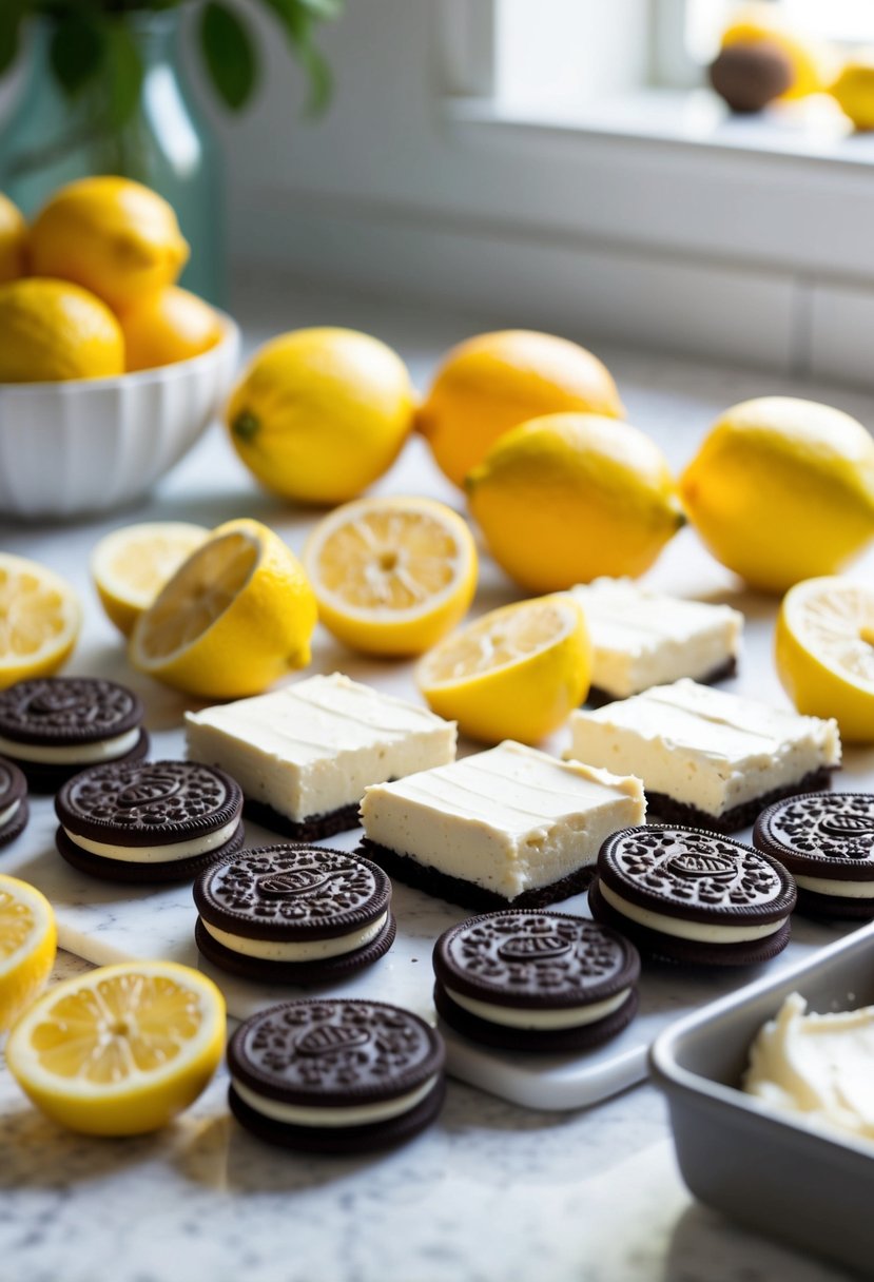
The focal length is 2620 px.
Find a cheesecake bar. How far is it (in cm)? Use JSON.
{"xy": [498, 826], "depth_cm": 66.1}
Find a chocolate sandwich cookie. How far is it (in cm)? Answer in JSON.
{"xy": [336, 1075], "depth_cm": 57.2}
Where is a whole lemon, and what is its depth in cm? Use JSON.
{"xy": [573, 502], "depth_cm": 83.4}
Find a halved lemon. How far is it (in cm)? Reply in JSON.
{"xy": [228, 617], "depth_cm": 76.8}
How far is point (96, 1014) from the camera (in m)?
0.591
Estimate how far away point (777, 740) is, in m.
0.713
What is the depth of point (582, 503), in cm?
83.4
